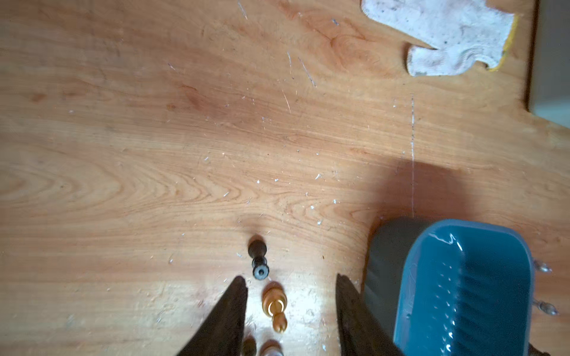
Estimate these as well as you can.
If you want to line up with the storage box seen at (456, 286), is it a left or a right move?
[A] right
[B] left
[A]
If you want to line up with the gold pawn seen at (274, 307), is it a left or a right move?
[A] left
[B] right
[A]
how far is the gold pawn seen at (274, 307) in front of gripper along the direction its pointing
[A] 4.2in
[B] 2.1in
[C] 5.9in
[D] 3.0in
[B]
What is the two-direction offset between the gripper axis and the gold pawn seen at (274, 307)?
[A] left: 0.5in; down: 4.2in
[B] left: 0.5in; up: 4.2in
[A]
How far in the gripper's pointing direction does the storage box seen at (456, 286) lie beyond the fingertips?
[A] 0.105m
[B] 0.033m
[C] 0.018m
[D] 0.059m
[A]
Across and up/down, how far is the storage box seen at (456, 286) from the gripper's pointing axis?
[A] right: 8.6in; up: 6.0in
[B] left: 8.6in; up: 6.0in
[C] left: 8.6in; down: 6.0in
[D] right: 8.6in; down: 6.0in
[D]
